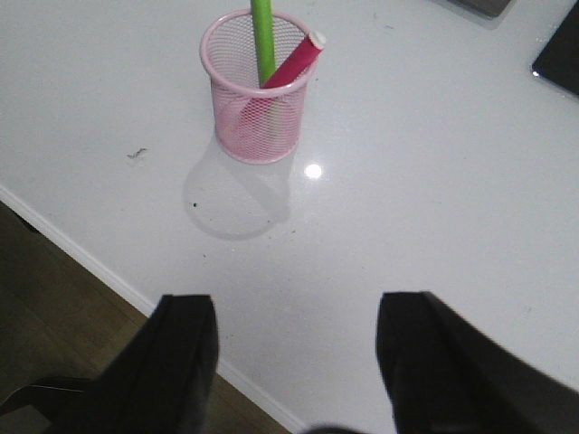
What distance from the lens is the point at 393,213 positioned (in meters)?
0.40

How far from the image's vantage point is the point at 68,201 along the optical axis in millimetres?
378

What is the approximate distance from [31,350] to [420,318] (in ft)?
3.90

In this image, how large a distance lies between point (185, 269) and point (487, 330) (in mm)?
244

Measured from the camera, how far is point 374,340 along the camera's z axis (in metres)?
0.34

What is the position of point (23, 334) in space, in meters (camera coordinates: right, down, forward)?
(-0.626, 0.304, 1.072)

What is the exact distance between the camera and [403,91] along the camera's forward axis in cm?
46.2

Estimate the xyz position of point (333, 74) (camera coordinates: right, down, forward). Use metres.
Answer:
(0.049, -0.138, 0.466)

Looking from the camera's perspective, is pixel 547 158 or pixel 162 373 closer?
pixel 162 373

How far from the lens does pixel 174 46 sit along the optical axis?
468 millimetres

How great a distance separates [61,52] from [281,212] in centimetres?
28.2

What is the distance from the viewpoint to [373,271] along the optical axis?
1.208ft

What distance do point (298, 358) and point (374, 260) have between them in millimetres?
101

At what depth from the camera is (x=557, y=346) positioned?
351 millimetres

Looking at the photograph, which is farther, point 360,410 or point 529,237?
point 529,237

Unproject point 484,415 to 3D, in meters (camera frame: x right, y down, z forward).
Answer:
(0.034, 0.035, 0.076)

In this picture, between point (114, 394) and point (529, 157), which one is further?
point (529, 157)

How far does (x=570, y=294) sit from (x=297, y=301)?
227mm

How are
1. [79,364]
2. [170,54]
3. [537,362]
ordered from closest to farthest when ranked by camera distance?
[537,362] < [170,54] < [79,364]

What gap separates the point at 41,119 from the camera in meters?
0.41

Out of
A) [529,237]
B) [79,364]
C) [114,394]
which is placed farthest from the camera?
[79,364]

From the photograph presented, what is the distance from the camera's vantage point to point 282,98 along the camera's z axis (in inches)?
13.18

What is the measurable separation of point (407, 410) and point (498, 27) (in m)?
0.54
